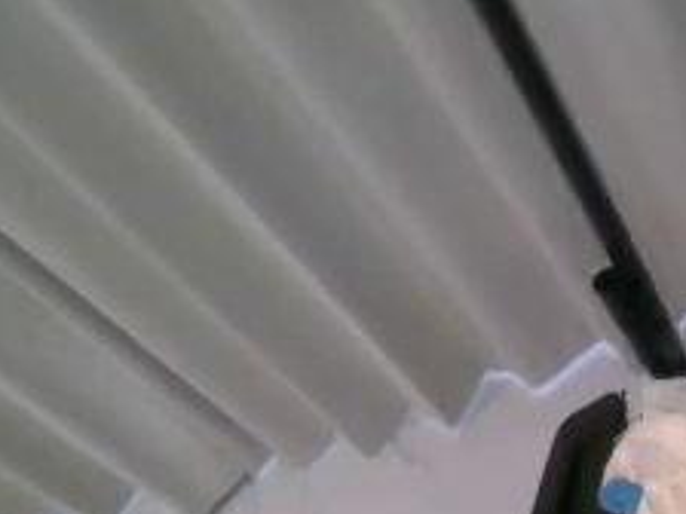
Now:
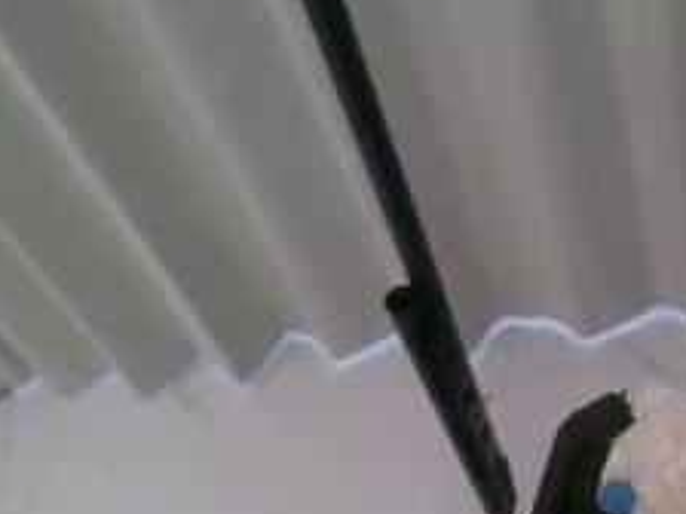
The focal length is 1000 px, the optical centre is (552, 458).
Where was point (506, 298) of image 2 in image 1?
[682, 296]
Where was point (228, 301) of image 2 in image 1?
[427, 354]
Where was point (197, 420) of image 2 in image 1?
[417, 470]
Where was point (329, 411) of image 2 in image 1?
[537, 437]
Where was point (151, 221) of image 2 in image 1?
[350, 294]
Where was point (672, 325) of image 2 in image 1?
out of view
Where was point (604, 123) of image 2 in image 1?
out of view
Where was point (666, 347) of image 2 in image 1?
out of view
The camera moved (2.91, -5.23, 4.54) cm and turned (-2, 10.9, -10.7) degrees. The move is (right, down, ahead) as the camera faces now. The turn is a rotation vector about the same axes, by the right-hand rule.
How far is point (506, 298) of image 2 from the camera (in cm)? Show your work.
In image 1: (682, 296)
Lens distortion: small
With the camera's turn undone = (682, 296) rotated by (2, -10.9, 10.7) degrees = (523, 271)
Parallax in y = 271 - 298 = -27 px
Pixels from centre = 271 - 458 = -187 px
Depth = (focal length * move down - pixels from centre * move ahead) / parallax = (1000 * (-5.23) - (-187) * 4.54) / (-27) = (-5230 - (-848.98)) / (-27) = -4381.02 / (-27) = 162.3 cm
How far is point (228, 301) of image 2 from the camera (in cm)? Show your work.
In image 1: (427, 354)
Lens distortion: small
With the camera's turn undone = (427, 354) rotated by (2, -10.9, 10.7) degrees = (253, 273)
Parallax in y = 273 - 301 = -28 px
Pixels from centre = 273 - 458 = -185 px
Depth = (focal length * move down - pixels from centre * move ahead) / parallax = (1000 * (-5.23) - (-185) * 4.54) / (-28) = (-5230 - (-839.9)) / (-28) = -4390.1 / (-28) = 156.8 cm
